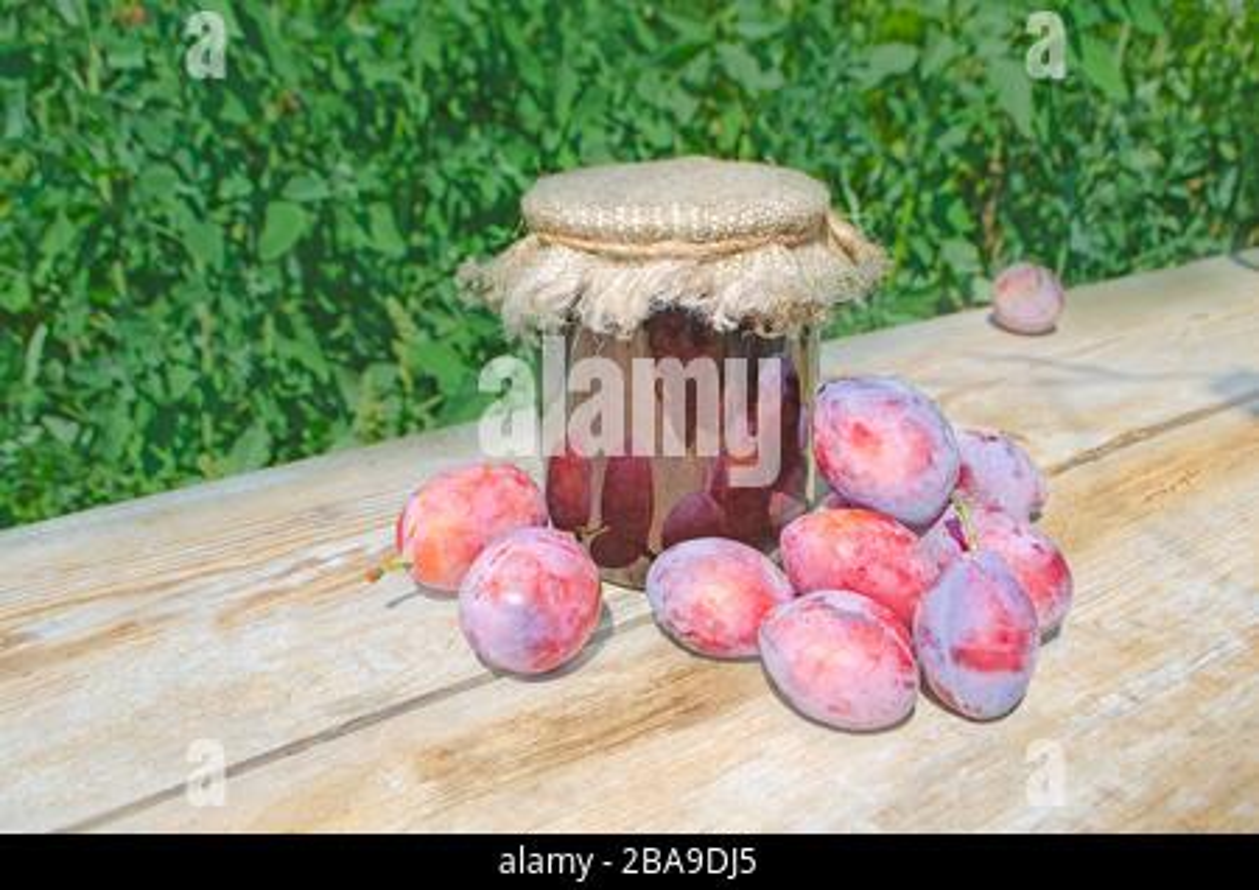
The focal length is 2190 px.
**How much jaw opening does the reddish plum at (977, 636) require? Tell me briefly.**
It's about 33mm across.

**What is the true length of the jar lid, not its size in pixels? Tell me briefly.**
Best guess, 117mm.

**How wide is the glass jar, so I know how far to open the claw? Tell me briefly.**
It's about 81mm across.

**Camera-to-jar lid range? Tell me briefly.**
Estimated at 618mm.

